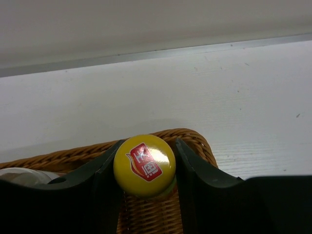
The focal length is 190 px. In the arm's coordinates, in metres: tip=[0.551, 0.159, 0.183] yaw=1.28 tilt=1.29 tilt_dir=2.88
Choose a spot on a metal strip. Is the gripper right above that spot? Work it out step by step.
Metal strip: at (195, 51)
Going straight down, the gripper lands at: (166, 172)
Gap right in the image ~ 0.061 m
Gap up in the image ~ 0.218 m
Image right, in the arm's axes = (cos(yaw), sin(yaw)) = (cos(1.28), sin(1.28)) = (0.287, 0.958)
Image up, in the arm's axes = (-sin(yaw), cos(yaw)) = (-0.958, 0.287)
Move = gap right * image right + gap up * image up = 0.061 * (0.287, 0.958) + 0.218 * (-0.958, 0.287) = (-0.191, 0.121) m
New position = tip + move = (0.551, 0.159) + (-0.191, 0.121) = (0.360, 0.280) m
Length of the move = sqrt((-0.191)**2 + 0.121**2) = 0.226 m
Lined up (within 0.02 m)? 0.226 >= 0.02, so no
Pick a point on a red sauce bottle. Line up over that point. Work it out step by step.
Red sauce bottle: at (145, 164)
Going straight down, the gripper lands at: (166, 172)
Gap right in the image ~ 0.003 m
Gap up in the image ~ -0.024 m (measured parallel to the ground, though from here the point appears above the landing spot)
Image right, in the arm's axes = (cos(yaw), sin(yaw)) = (cos(1.28), sin(1.28)) = (0.287, 0.958)
Image up, in the arm's axes = (-sin(yaw), cos(yaw)) = (-0.958, 0.287)
Move = gap right * image right + gap up * image up = 0.003 * (0.287, 0.958) + (-0.024) * (-0.958, 0.287) = (0.024, -0.004) m
New position = tip + move = (0.551, 0.159) + (0.024, -0.004) = (0.575, 0.155) m
Length of the move = sqrt(0.024**2 + (-0.004)**2) = 0.024 m
Lined up to begin with (within 0.02 m)? 0.024 >= 0.02, so no
